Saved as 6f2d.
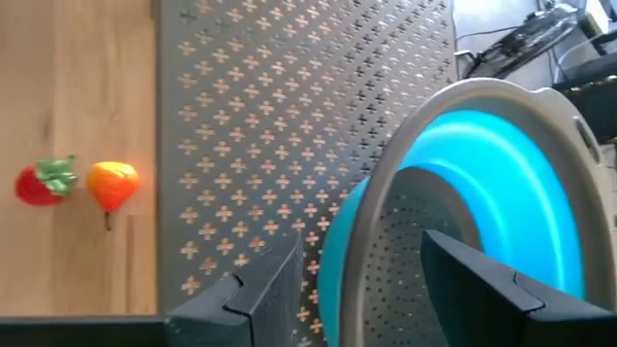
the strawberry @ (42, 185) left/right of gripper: left
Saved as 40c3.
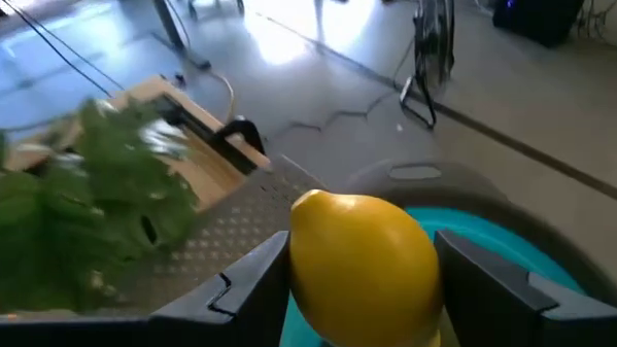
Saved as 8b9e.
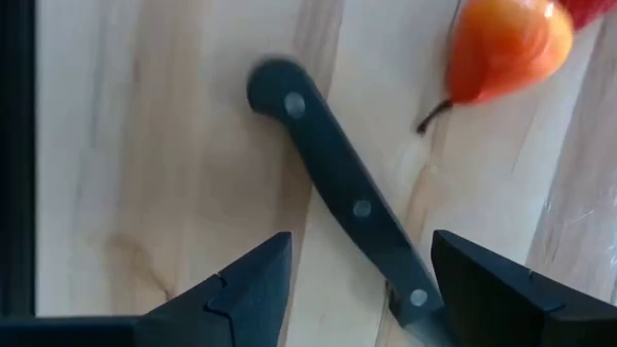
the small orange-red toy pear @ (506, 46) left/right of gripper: right
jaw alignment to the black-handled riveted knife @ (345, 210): left by 1 cm / up by 1 cm
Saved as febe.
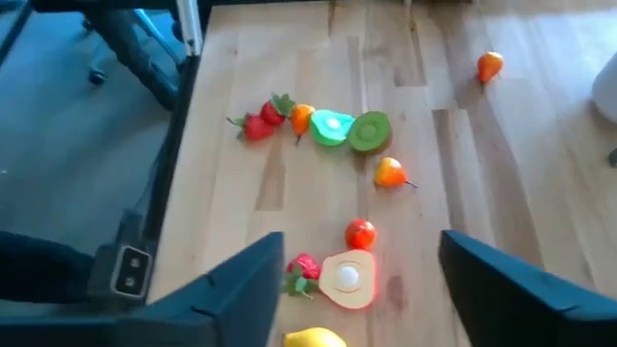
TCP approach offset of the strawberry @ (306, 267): 17 cm
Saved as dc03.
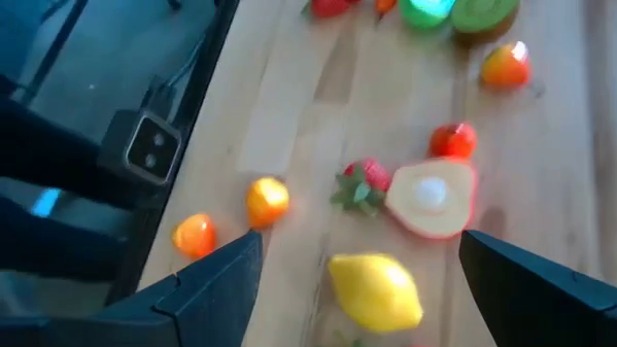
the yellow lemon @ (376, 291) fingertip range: 9 cm
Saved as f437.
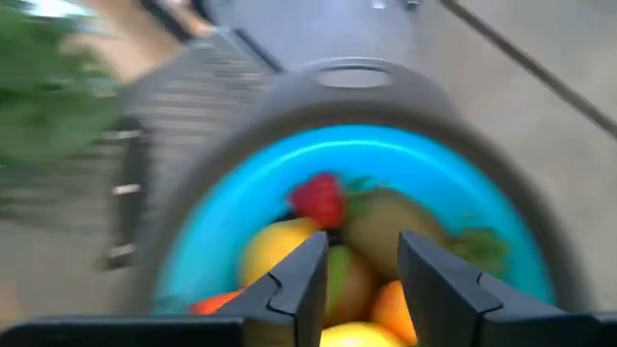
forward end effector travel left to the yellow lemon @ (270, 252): 5 cm
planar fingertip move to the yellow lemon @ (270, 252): left by 4 cm / down by 4 cm
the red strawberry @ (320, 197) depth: 17 cm
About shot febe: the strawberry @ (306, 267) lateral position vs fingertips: left by 4 cm
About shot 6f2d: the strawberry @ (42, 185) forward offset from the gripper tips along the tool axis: 11 cm
